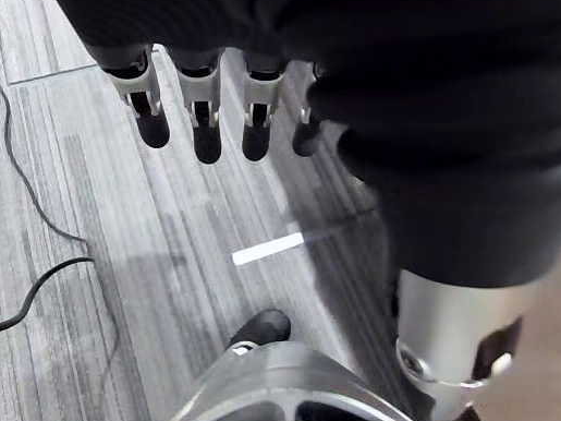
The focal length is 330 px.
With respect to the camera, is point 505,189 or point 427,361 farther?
point 427,361

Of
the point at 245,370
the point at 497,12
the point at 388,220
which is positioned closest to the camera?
the point at 497,12

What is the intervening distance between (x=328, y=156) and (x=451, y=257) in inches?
24.42

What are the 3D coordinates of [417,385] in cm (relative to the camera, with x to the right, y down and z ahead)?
(3.6, 4.6, 8.9)

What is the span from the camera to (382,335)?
0.573 m

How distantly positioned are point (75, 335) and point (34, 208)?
0.238 metres

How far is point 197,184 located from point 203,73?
505mm

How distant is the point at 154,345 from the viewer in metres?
0.532

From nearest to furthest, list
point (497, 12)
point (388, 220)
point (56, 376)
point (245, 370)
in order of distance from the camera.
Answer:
point (497, 12) < point (388, 220) < point (245, 370) < point (56, 376)

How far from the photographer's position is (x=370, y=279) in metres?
0.600

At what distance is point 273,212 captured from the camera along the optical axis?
622 mm

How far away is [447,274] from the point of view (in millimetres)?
67

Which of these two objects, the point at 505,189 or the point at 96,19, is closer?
the point at 505,189

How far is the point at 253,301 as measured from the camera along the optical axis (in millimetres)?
568

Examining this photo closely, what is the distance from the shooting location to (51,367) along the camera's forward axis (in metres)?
0.507

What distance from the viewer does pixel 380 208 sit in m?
0.070

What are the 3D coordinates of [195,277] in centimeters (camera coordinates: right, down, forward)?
(-14.9, 11.7, 57.1)

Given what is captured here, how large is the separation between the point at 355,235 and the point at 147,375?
1.390ft

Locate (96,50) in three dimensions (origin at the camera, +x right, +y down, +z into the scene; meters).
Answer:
(-0.053, -0.046, 0.091)

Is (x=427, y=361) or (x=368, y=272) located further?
(x=368, y=272)

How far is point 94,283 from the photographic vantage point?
55.0 centimetres

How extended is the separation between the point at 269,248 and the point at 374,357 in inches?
9.90

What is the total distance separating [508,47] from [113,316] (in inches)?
24.17
